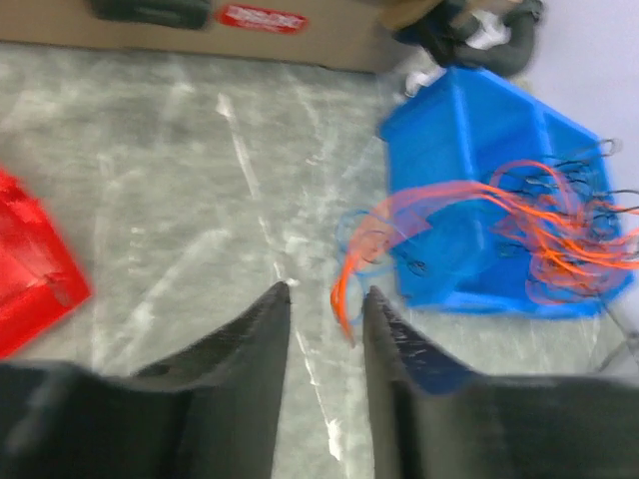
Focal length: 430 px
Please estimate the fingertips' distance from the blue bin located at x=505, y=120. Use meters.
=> 0.435 m.
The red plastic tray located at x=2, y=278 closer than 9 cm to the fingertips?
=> Nope.
